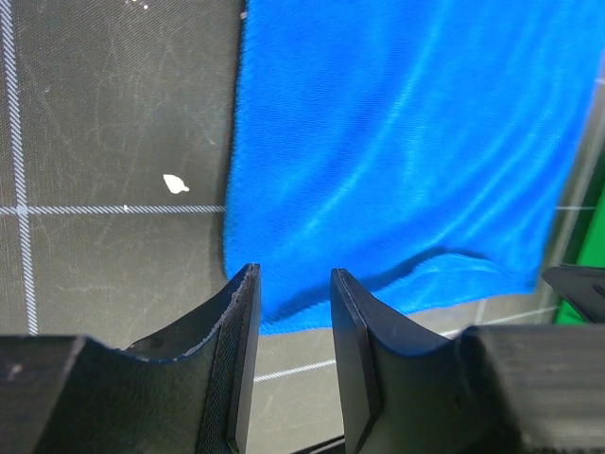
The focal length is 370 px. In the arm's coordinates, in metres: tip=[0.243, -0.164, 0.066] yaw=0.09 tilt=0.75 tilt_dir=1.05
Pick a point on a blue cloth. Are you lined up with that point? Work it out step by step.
Blue cloth: pixel (408, 131)
Where the gripper would land if lowered vertically: (248, 239)
Offset right in the image ≈ 0.101 m
Offset up in the image ≈ 0.053 m
Image right, in the arm's axes = (cos(yaw), sin(yaw)) = (cos(0.09), sin(0.09)) = (0.996, 0.090)
Image up, in the arm's axes = (-sin(yaw), cos(yaw)) = (-0.090, 0.996)
Move = offset right × image right + offset up × image up = 0.101 × (0.996, 0.090) + 0.053 × (-0.090, 0.996) = (0.096, 0.062) m
Goal = tip + move = (0.243, -0.164) + (0.096, 0.062) = (0.339, -0.102) m
Distance to move = √(0.096² + 0.062²) = 0.114 m
Lined up (within 0.02 m)? 0.114 ≥ 0.02, so no
